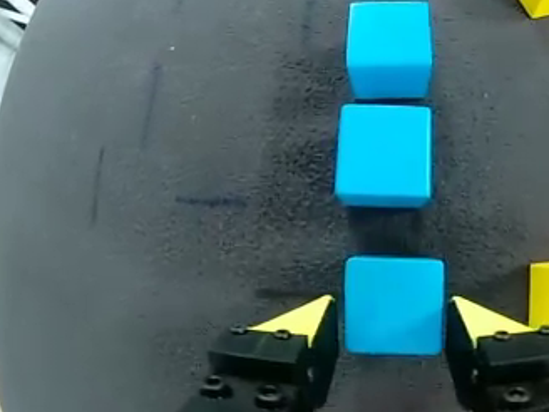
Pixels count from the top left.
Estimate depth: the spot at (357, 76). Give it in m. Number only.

0.120

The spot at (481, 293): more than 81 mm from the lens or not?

yes

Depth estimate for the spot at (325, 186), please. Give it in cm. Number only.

14.1

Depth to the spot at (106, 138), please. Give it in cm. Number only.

18.5

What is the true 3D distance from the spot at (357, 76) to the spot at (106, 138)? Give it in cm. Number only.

14.4

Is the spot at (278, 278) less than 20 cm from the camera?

yes

